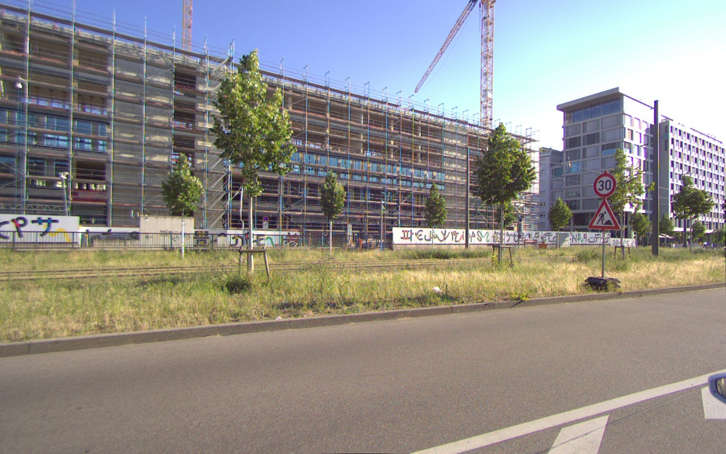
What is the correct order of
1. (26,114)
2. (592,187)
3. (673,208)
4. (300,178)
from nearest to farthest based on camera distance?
(592,187) < (673,208) < (26,114) < (300,178)

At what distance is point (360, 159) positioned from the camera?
53.2 meters

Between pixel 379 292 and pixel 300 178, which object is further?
pixel 300 178

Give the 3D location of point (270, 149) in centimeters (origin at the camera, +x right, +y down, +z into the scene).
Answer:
(-237, -191, 925)

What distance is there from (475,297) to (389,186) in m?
46.8

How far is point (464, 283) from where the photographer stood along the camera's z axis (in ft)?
30.5

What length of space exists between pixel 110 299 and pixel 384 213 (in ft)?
153

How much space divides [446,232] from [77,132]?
4327 centimetres

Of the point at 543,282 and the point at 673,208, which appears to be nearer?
the point at 543,282

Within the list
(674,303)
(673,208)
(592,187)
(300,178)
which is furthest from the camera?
(300,178)

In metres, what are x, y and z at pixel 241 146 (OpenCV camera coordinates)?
(-3.23, -2.08, 9.69)

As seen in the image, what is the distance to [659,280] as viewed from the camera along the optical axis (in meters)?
10.6

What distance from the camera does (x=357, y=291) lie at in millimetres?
8276

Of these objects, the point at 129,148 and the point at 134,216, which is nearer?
the point at 134,216

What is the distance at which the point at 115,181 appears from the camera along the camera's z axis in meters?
36.3

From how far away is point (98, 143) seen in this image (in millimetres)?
36687

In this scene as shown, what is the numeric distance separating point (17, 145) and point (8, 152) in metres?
0.91

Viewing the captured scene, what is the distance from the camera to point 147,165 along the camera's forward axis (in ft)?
127

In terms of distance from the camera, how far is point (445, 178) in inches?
2357

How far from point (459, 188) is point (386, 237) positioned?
20299 mm

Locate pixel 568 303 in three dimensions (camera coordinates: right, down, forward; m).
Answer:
(4.16, 1.45, 7.63)

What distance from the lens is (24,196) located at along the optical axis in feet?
106

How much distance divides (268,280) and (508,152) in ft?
34.1
